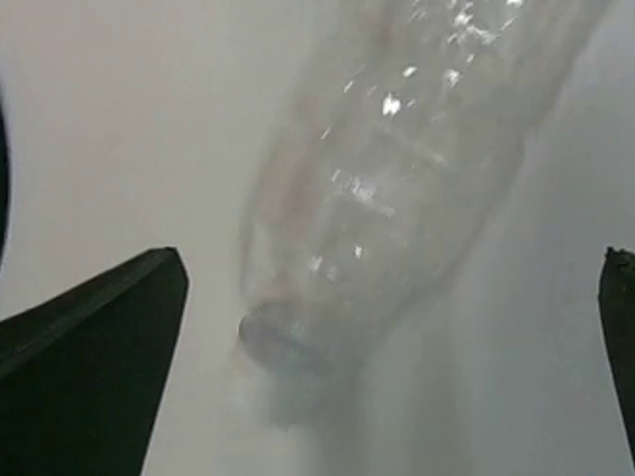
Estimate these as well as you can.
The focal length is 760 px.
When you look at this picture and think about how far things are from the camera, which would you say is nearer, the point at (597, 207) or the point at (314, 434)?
point at (597, 207)
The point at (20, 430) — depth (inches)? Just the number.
3.9
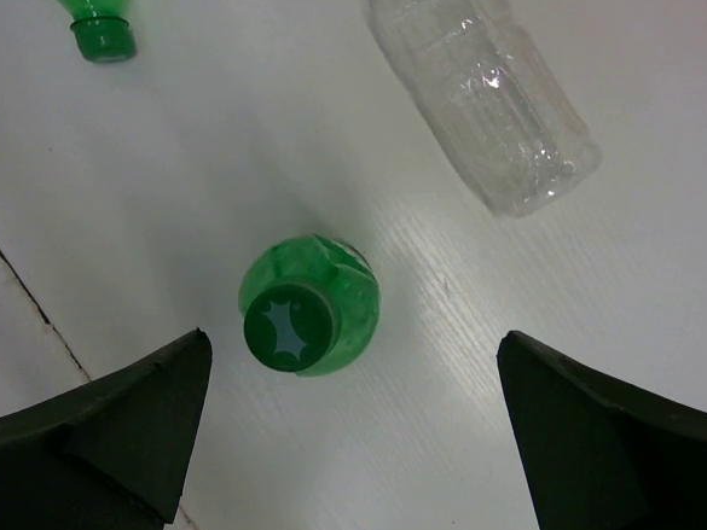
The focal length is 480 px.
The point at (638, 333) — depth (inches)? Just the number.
11.9
